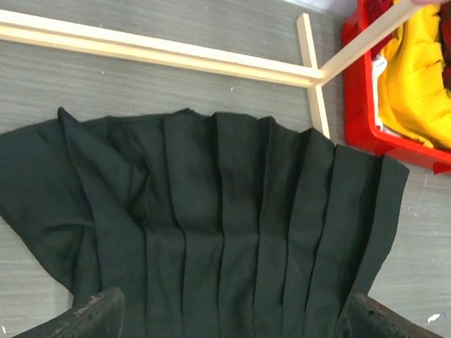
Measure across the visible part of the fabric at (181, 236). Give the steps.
Actual span ≈ 46.2 cm
Endpoints: (18, 234), (392, 239)
Apparent span = √((392 - 18)² + (239 - 234)²) = 374 px
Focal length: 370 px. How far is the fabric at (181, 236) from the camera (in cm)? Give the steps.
Depth = focal length · actual span / apparent span = 370 · 46.2 / 374 = 45.7 cm
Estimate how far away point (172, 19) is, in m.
0.480
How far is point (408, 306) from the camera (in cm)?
59.8
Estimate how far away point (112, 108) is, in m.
0.433
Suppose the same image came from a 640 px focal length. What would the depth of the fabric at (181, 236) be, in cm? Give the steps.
Depth = focal length · actual span / apparent span = 640 · 46.2 / 374 = 79.1 cm
